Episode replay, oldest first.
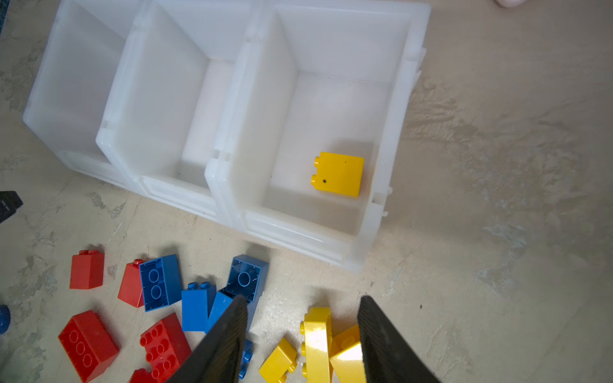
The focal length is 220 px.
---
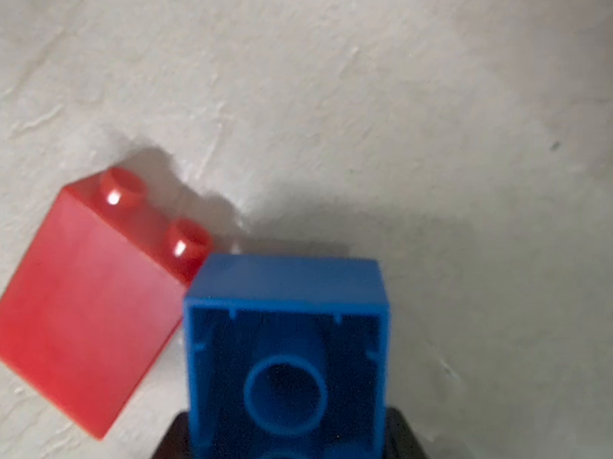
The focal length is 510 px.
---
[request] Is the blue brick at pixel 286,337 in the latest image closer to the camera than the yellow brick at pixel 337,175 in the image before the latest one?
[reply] yes
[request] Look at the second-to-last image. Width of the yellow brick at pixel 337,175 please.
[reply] approximately 38 mm
